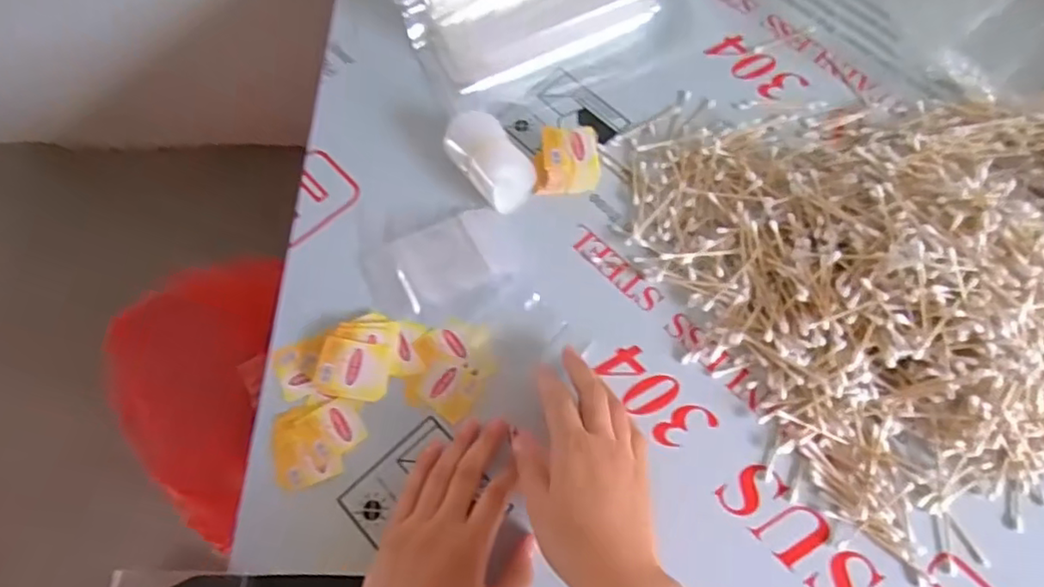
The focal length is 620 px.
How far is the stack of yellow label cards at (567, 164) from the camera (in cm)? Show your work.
Edge pixels: (567, 127), (567, 194)
Real size ≈ 5.8 cm
Size in pixels = 194 - 127 = 67 px
Depth = focal length × real size / size in pixels = 620 × 5.8 / 67 = 53.7 cm
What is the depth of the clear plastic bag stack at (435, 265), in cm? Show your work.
Edge pixels: (373, 300), (521, 240)
Real size ≈ 13.3 cm
Size in pixels = √((521 - 373)² + (300 - 240)²) = 160 px
Depth = focal length × real size / size in pixels = 620 × 13.3 / 160 = 51.5 cm
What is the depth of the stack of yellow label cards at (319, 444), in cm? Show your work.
Edge pixels: (272, 437), (366, 437)
Real size ≈ 7.0 cm
Size in pixels = 366 - 272 = 94 px
Depth = focal length × real size / size in pixels = 620 × 7.0 / 94 = 46.2 cm
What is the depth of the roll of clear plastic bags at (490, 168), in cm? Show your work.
Edge pixels: (454, 115), (525, 201)
Real size ≈ 9.7 cm
Size in pixels = √((525 - 454)² + (201 - 115)²) = 112 px
Depth = focal length × real size / size in pixels = 620 × 9.7 / 112 = 53.7 cm
